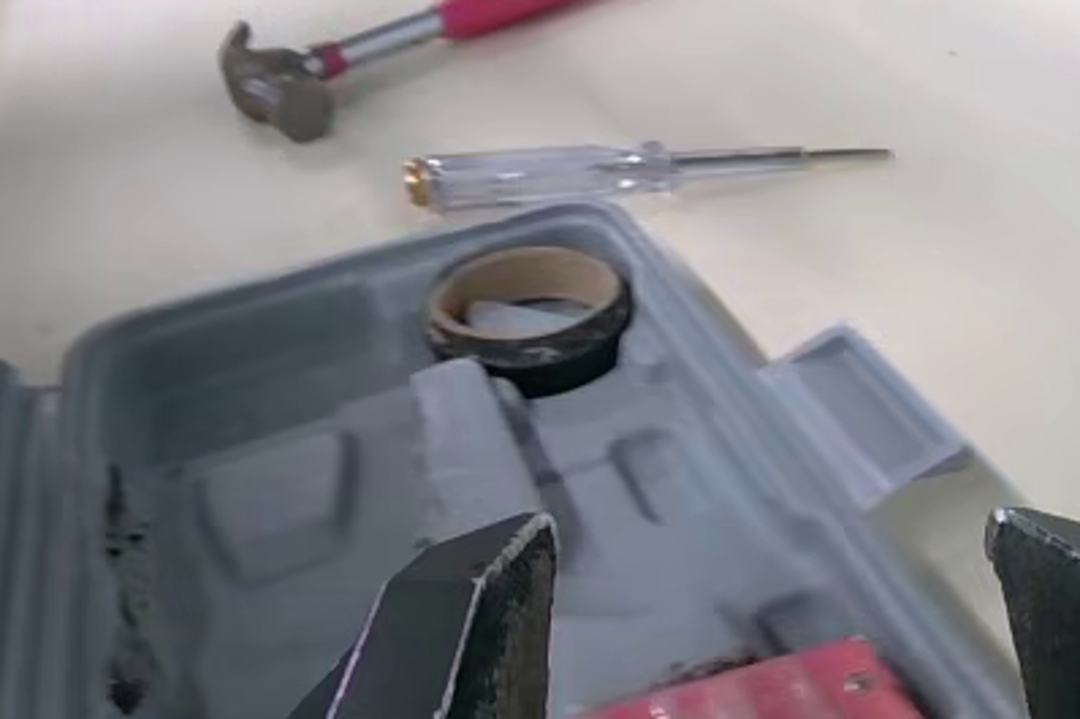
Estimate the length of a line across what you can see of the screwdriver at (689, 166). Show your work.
True size ≈ 13.1 cm
Edges: (405, 186), (890, 152)
Apparent size = sqrt((890 - 405)^2 + (186 - 152)^2) = 486 px
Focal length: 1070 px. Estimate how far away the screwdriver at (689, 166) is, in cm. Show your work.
Depth = focal length * true size / apparent size = 1070 * 13.1 / 486 = 28.8 cm
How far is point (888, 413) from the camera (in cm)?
19.5
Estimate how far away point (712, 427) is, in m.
0.196
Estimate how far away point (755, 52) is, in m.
0.352
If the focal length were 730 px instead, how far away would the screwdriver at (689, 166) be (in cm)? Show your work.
Depth = focal length * true size / apparent size = 730 * 13.1 / 486 = 19.7 cm
